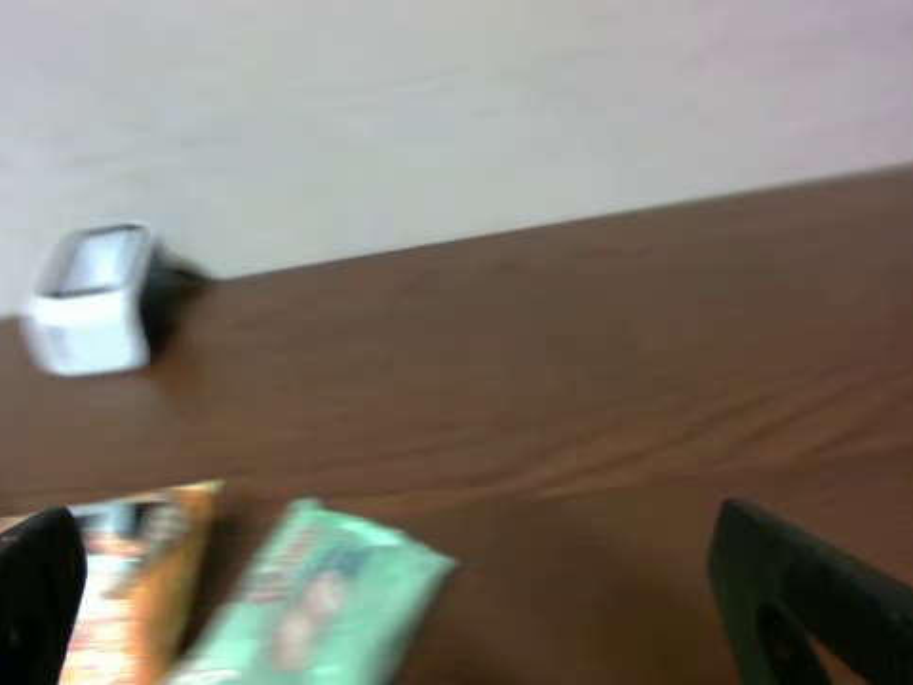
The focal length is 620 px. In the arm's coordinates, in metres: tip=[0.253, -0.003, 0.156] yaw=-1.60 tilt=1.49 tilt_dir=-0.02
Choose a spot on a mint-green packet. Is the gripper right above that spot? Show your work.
Mint-green packet: pixel (320, 600)
Where the gripper would land: below the image
Error right in the image ≈ -0.052 m
Error up in the image ≈ 0.098 m
Image right, in the arm's axes = (cos(yaw), sin(yaw)) = (cos(-1.60), sin(-1.60)) = (-0.029, -1.000)
Image up, in the arm's axes = (-sin(yaw), cos(yaw)) = (1.000, -0.029)
Move = error right × image right + error up × image up = -0.052 × (-0.029, -1.000) + 0.098 × (1.000, -0.029) = (0.100, 0.049) m
New position = tip + move = (0.253, -0.003) + (0.100, 0.049) = (0.353, 0.046) m
Distance to move = √(0.100² + 0.049²) = 0.111 m
Lined up (within 0.02 m)? 0.111 ≥ 0.02, so no
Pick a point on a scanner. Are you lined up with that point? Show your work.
Scanner: pixel (92, 301)
Where the gripper would land: below the image
Error right in the image ≈ -0.249 m
Error up in the image ≈ 0.360 m
Image right, in the arm's axes = (cos(yaw), sin(yaw)) = (cos(-1.60), sin(-1.60)) = (-0.029, -1.000)
Image up, in the arm's axes = (-sin(yaw), cos(yaw)) = (1.000, -0.029)
Move = error right × image right + error up × image up = -0.249 × (-0.029, -1.000) + 0.360 × (1.000, -0.029) = (0.367, 0.239) m
New position = tip + move = (0.253, -0.003) + (0.367, 0.239) = (0.620, 0.236) m
Distance to move = √(0.367² + 0.239²) = 0.438 m
Lined up (within 0.02 m)? 0.438 ≥ 0.02, so no
